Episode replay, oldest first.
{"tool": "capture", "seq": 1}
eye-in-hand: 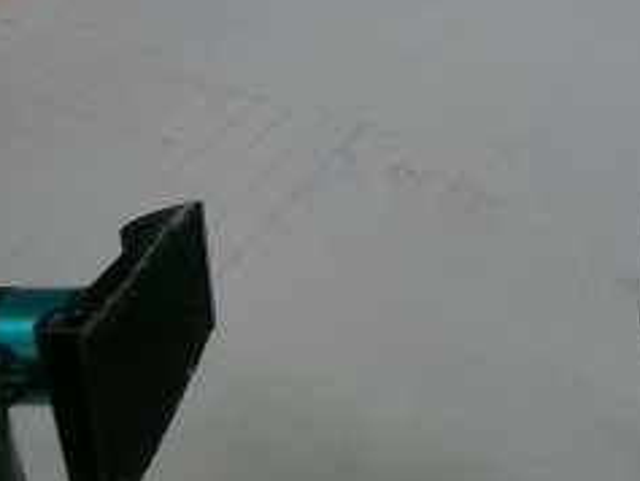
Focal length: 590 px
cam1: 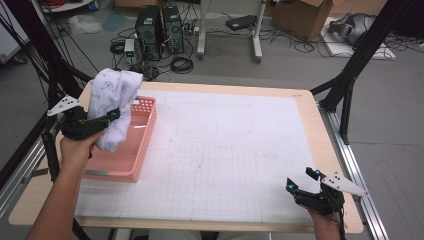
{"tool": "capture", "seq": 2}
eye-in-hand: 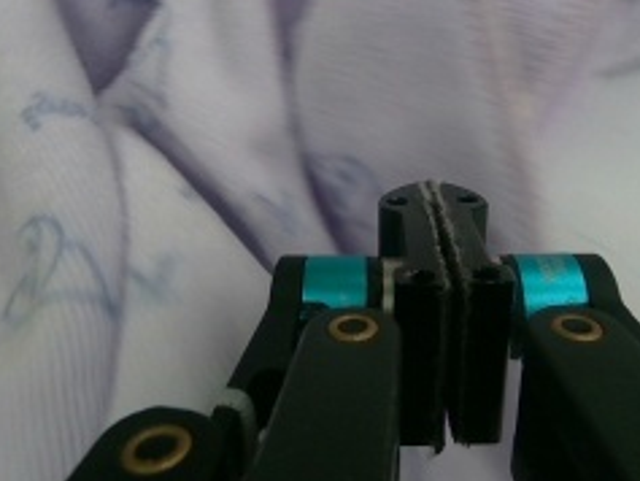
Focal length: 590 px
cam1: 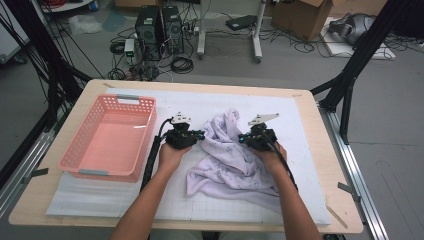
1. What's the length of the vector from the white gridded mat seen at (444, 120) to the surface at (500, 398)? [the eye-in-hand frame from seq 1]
13.9 cm
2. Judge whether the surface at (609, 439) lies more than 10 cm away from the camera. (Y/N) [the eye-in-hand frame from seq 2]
N
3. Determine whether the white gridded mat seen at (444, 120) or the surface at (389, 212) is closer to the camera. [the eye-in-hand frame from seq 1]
the surface at (389, 212)
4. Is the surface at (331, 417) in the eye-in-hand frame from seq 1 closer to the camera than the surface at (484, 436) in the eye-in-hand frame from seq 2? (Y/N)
N
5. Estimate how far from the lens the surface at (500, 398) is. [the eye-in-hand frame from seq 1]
16.0 cm
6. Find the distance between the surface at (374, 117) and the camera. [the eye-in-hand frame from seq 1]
26.9 cm
